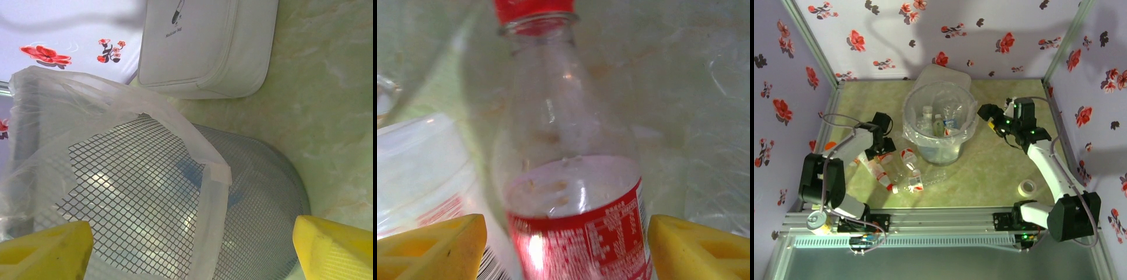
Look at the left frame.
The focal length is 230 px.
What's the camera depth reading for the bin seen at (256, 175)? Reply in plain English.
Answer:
The bin seen at (256, 175) sits 22.8 centimeters from the camera.
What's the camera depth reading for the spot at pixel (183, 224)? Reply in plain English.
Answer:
The spot at pixel (183, 224) sits 13.5 centimeters from the camera.
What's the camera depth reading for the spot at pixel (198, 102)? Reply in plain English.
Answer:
The spot at pixel (198, 102) sits 45.1 centimeters from the camera.
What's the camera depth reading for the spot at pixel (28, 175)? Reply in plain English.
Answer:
The spot at pixel (28, 175) sits 9.4 centimeters from the camera.
